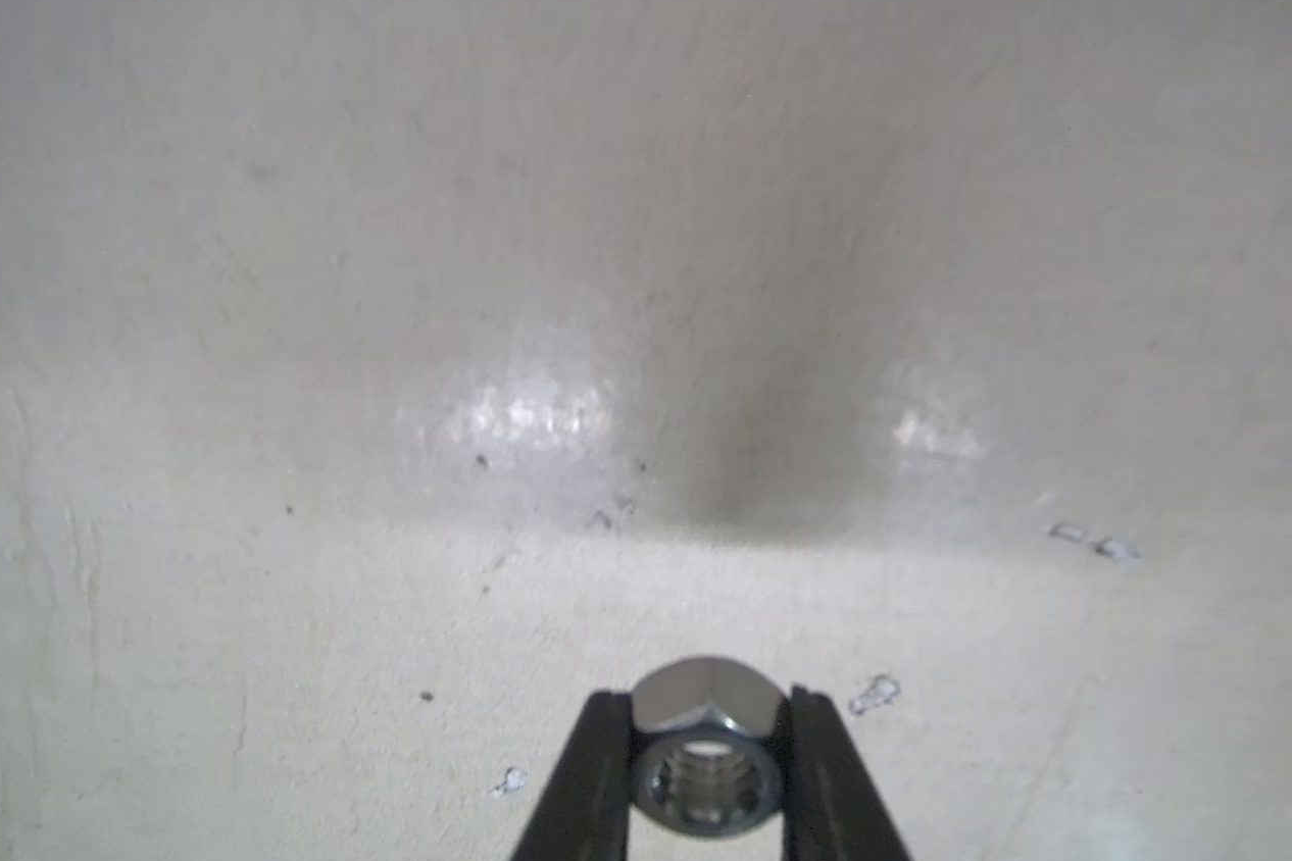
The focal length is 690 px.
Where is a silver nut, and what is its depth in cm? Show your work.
Pixel: (710, 703)
Opposite edges: (639, 746), (771, 746)
Apparent size = 771 - 639 = 132 px
Actual size: about 1.6 cm
Depth = focal length * actual size / apparent size = 690 * 1.6 / 132 = 8.4 cm
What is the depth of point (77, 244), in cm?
11.8
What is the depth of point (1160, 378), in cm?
11.3
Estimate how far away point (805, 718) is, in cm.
8.6
